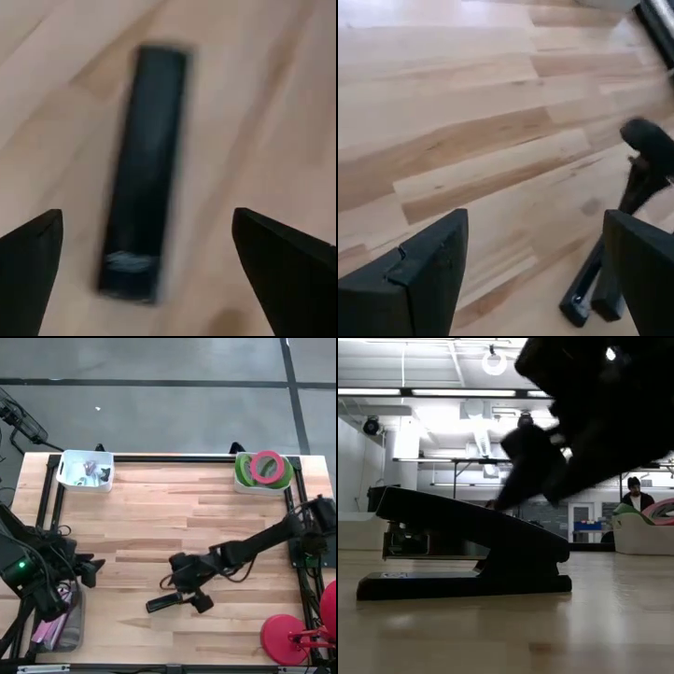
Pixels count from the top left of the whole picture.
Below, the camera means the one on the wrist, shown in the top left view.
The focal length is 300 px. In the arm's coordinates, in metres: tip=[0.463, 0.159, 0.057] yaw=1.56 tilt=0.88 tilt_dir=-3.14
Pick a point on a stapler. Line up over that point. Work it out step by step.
Stapler: pixel (146, 169)
Going straight down, the gripper lands at: (149, 237)
Offset right in the picture ≈ -0.001 m
Offset up in the picture ≈ 0.029 m
Picture right, in the arm's axes = (cos(yaw), sin(yaw)) = (cos(1.56), sin(1.56)) = (0.011, 1.000)
Picture up, in the arm's axes = (-sin(yaw), cos(yaw)) = (-1.000, 0.011)
Move = offset right * picture right + offset up * picture up = -0.001 * (0.011, 1.000) + 0.029 * (-1.000, 0.011) = (-0.029, -0.001) m
Target = tip + move = (0.463, 0.159) + (-0.029, -0.001) = (0.434, 0.158) m
Length of the move = sqrt((-0.029)^2 + (-0.001)^2) = 0.029 m
Lined up already (within 0.02 m)? 0.029 >= 0.02, so no
